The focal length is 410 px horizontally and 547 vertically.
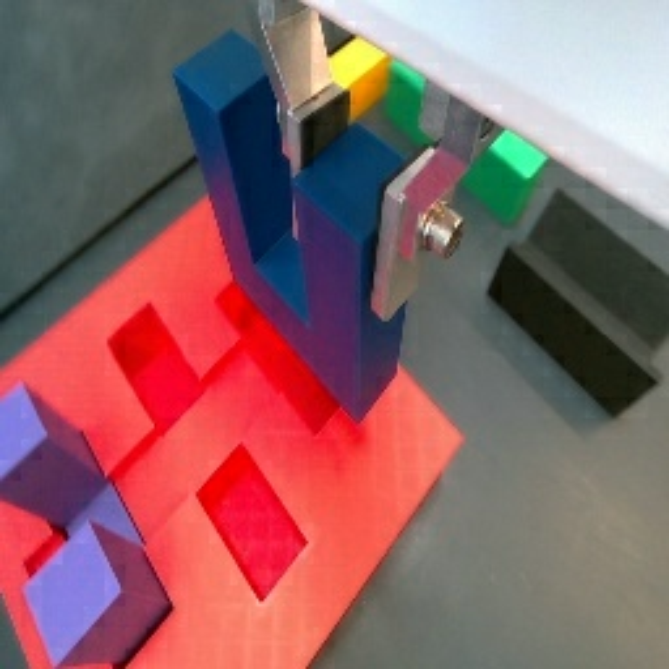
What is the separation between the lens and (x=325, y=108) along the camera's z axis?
0.135 metres

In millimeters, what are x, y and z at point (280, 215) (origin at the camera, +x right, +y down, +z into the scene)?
(-24, -47, 212)

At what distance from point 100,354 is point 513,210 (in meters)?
0.343

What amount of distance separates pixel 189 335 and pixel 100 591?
0.439ft

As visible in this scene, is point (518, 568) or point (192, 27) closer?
point (518, 568)

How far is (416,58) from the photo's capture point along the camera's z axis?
0.255ft

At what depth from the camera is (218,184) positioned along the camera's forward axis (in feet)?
0.630

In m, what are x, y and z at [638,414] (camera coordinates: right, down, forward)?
(0.237, 0.044, 0.307)

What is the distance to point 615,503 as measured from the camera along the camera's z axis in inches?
11.14

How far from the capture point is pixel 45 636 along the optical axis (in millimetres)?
161

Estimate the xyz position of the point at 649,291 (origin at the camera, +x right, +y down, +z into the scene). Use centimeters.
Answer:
(25.2, -2.7, 31.6)

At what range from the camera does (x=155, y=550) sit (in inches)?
8.83

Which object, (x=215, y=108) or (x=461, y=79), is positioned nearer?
(x=461, y=79)

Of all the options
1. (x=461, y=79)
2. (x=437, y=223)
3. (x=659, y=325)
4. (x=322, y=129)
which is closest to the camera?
(x=461, y=79)

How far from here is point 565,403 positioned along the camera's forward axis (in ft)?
1.021

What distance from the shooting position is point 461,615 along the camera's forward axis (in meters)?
0.258

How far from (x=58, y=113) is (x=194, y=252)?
16.6cm

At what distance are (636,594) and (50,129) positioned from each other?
0.509 metres

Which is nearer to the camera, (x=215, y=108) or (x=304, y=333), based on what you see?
(x=215, y=108)

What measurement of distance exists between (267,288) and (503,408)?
200mm

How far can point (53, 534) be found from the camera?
0.230 m

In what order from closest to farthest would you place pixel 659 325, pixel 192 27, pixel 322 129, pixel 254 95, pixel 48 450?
pixel 322 129
pixel 254 95
pixel 48 450
pixel 659 325
pixel 192 27

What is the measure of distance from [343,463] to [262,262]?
3.92 inches
